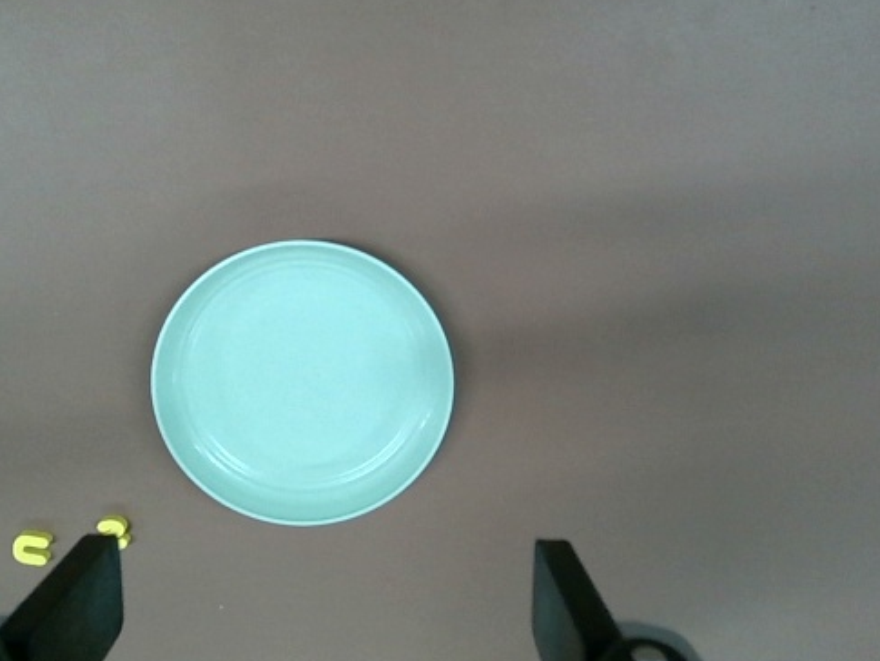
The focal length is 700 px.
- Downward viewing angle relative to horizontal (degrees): 73
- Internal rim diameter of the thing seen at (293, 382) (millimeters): 188
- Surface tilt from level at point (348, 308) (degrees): 1
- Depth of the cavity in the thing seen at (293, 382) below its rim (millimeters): 21
